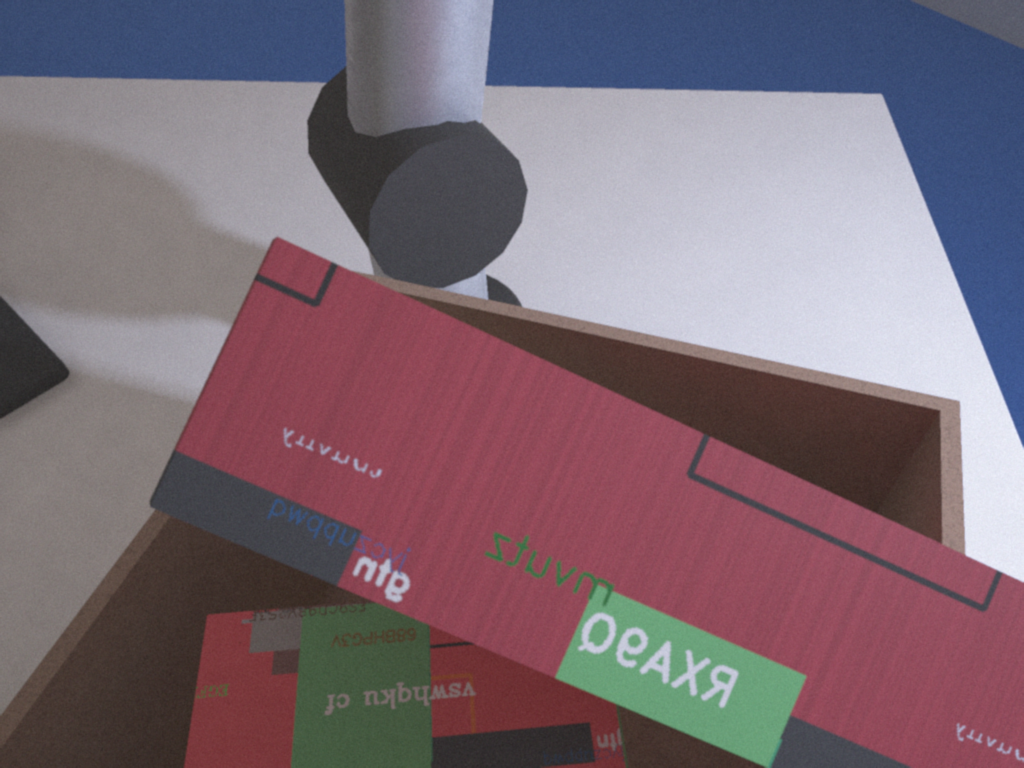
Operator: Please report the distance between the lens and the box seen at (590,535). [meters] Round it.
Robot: 0.15 meters
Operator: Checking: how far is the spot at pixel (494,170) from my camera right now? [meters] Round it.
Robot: 0.42 meters
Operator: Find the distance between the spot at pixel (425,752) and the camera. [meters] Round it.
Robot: 0.25 meters
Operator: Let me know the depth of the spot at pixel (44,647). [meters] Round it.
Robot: 0.44 meters
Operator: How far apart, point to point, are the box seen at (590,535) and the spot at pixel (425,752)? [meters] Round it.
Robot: 0.14 meters
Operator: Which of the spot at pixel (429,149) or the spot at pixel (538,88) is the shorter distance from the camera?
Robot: The spot at pixel (429,149)
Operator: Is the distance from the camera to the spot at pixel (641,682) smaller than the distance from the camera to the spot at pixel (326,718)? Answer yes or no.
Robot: Yes
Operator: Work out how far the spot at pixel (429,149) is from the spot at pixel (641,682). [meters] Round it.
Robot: 0.31 meters
